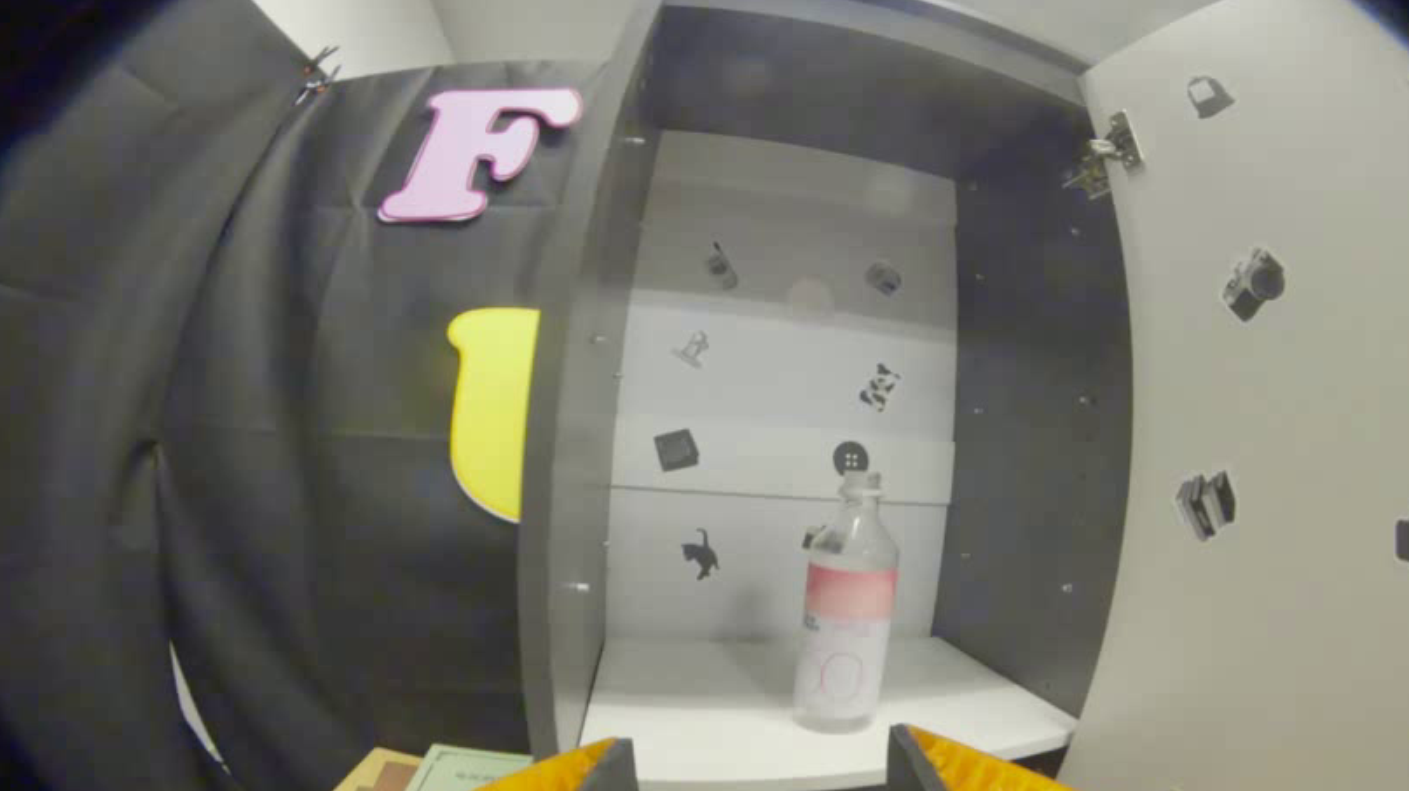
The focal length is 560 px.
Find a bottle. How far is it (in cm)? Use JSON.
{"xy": [845, 549], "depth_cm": 36.0}
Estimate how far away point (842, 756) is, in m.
0.326
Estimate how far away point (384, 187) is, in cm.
66.0
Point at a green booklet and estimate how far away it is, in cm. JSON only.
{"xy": [458, 772], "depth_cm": 49.1}
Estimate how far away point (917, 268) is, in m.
0.604
